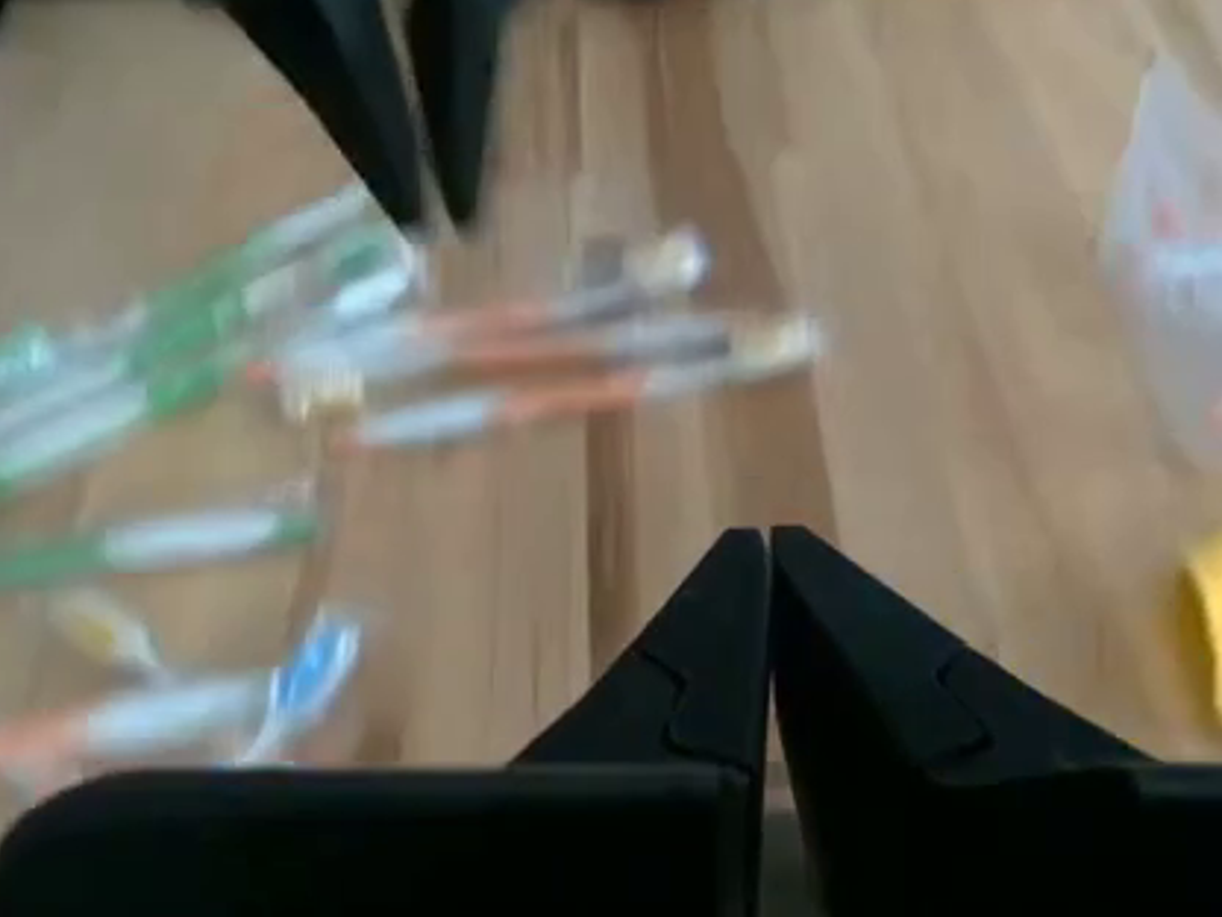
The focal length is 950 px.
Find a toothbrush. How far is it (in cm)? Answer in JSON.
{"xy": [771, 348], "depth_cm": 37.8}
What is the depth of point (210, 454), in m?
0.35
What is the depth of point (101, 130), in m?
0.46
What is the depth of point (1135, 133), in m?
0.46
